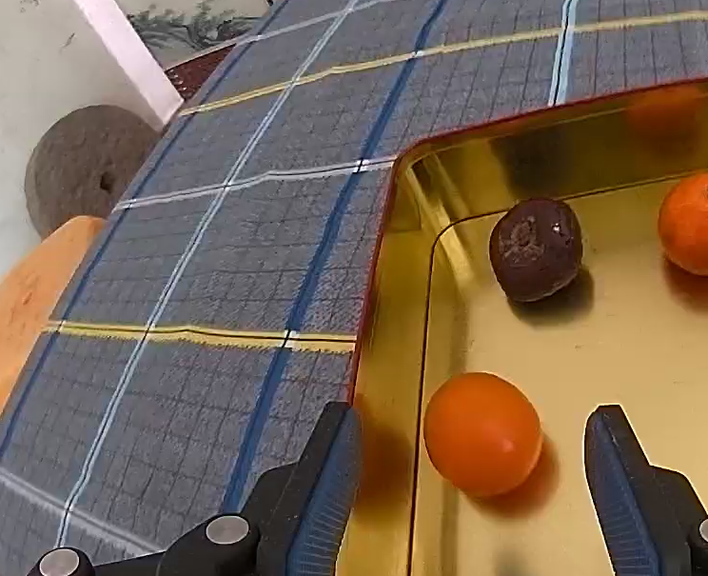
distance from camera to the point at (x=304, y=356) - 0.252 meters
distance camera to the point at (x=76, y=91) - 1.535 meters
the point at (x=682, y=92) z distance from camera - 0.179 meters
